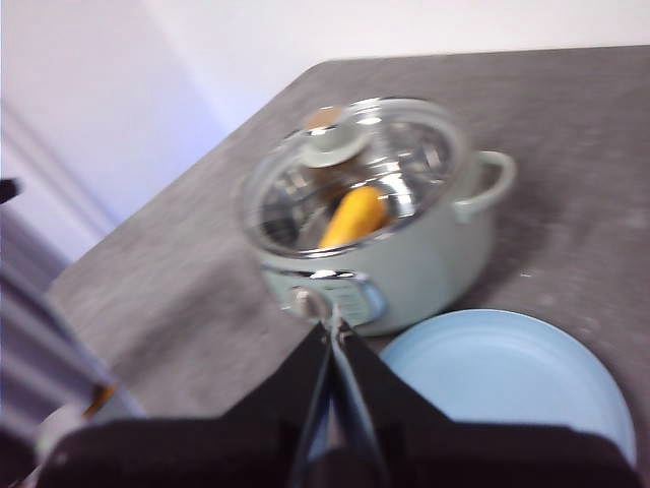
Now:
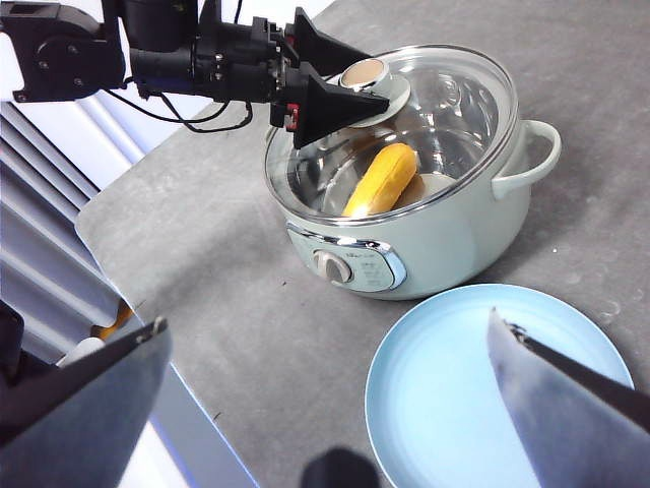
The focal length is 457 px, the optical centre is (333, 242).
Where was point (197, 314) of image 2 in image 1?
[174, 374]
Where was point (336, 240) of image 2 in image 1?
[312, 274]
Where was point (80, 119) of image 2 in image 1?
[52, 200]
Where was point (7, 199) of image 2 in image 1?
out of view
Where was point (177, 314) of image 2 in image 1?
[152, 375]
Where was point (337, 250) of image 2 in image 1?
[314, 284]
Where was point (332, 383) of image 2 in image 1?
hidden
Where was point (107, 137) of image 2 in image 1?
[79, 217]
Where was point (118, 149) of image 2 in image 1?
[90, 228]
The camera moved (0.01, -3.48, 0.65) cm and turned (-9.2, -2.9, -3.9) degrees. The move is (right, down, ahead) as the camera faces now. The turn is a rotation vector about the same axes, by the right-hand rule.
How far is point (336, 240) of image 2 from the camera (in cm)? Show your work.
In image 1: (312, 274)
Lens distortion: small
Corrected for the turn = (312, 274) rotated by (9.2, 2.9, 3.9) degrees = (336, 200)
Parallax in y = 200 − 240 = -40 px
Pixels from centre = 200 − 242 = -42 px
Depth = (focal length × move down − pixels from centre × move ahead) / parallax = (457 × (-3.48) − (-42) × 0.65) / (-40) = (-1590.36 − (-27.3)) / (-40) = -1563.06 / (-40) = 39.1 cm
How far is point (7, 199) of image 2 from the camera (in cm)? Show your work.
In image 1: out of view, so can't triangulate
Depth by eye ≈ 132.2 cm
